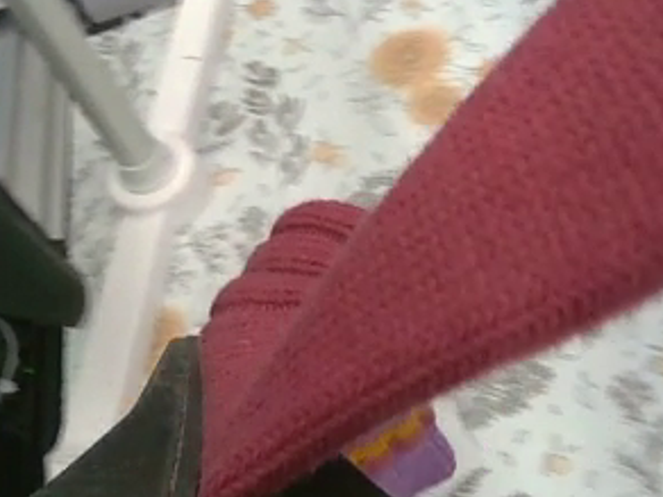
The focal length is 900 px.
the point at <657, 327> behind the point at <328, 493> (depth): 0.33 metres.
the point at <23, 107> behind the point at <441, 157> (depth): 0.53 metres.
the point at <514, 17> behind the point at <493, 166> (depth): 0.44 metres.
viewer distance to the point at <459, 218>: 0.08 metres.
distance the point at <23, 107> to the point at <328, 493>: 0.59 metres.
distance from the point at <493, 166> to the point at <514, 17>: 0.47 metres.
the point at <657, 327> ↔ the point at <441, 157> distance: 0.35 metres.
